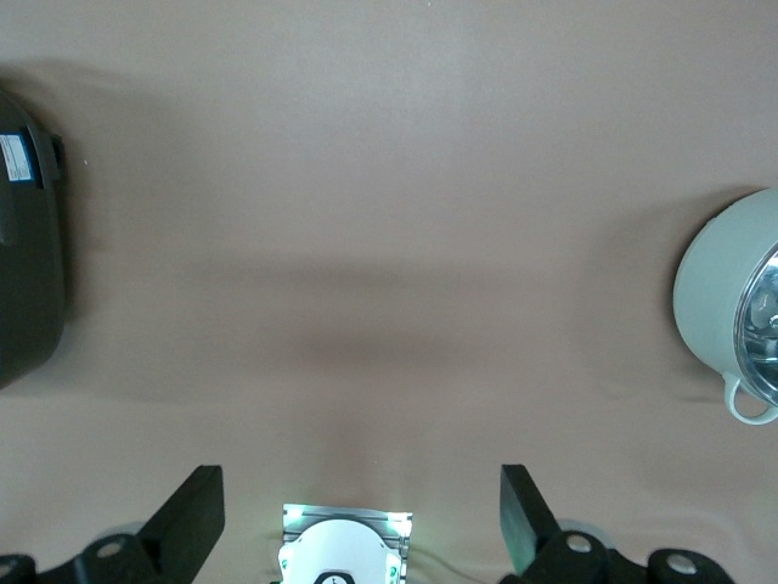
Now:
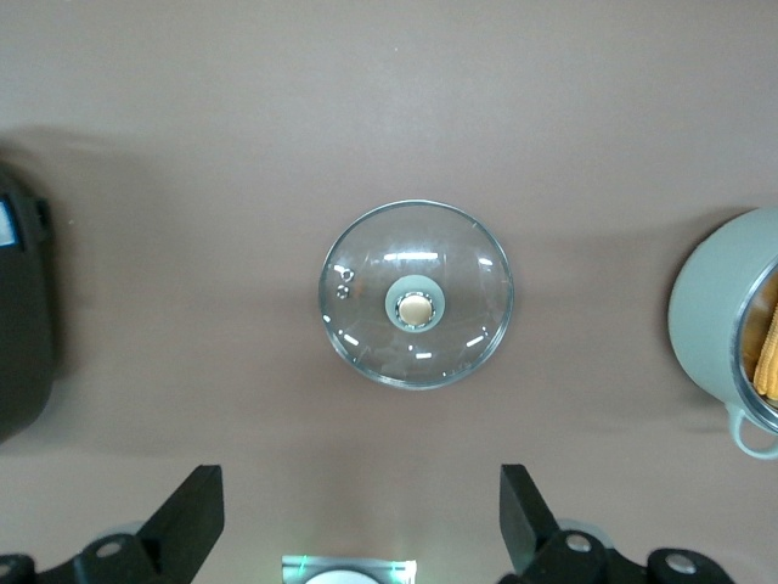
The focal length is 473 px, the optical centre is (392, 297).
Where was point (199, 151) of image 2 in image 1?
[222, 97]
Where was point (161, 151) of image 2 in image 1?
[182, 94]
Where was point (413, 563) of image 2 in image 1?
[411, 515]
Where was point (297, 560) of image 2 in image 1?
[297, 508]
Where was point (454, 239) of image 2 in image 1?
[471, 203]
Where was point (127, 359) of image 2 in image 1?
[138, 305]
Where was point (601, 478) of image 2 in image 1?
[594, 443]
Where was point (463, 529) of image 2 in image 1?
[459, 485]
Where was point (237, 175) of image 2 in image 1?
[259, 125]
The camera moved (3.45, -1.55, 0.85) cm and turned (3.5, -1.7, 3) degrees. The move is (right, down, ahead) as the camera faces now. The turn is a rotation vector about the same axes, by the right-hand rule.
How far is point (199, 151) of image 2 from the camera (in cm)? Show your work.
Same point in image 1: (222, 97)
Lens distortion: small
With the camera's turn undone = (222, 97) rotated by (-3.5, 1.7, -3) degrees = (232, 140)
Disparity in x = 232 − 199 = 33 px
Pixels from centre = 232 − 392 = -160 px
Depth = (focal length × move right − pixels from centre × move ahead) ÷ disparity = (473 × 3.45 − (-160) × 0.85) ÷ 33 = (1631.85 − (-136)) ÷ 33 = 1767.85 ÷ 33 = 53.6 cm
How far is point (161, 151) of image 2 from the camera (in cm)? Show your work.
Same point in image 1: (182, 94)
Lens distortion: small
With the camera's turn undone = (182, 94) rotated by (-3.5, 1.7, -3) degrees = (194, 140)
Disparity in x = 194 − 161 = 33 px
Pixels from centre = 194 − 392 = -198 px
Depth = (focal length × move right − pixels from centre × move ahead) ÷ disparity = (473 × 3.45 − (-198) × 0.85) ÷ 33 = (1631.85 − (-168.3)) ÷ 33 = 1800.15 ÷ 33 = 54.6 cm
